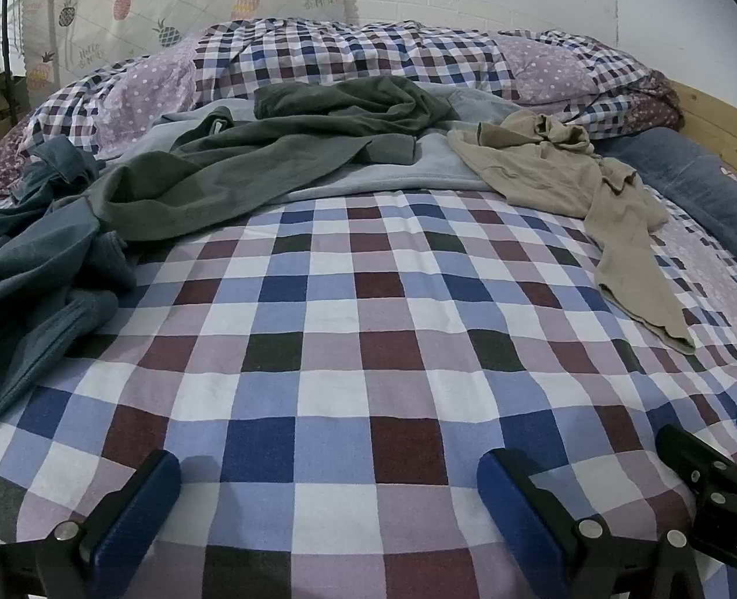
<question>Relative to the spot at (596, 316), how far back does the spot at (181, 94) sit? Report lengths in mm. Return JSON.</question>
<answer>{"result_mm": 348}</answer>
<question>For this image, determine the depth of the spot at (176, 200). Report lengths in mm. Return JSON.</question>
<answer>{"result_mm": 251}</answer>
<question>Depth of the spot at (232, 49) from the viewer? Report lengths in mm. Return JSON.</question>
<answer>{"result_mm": 532}</answer>
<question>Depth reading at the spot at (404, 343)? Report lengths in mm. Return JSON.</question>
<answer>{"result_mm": 141}</answer>
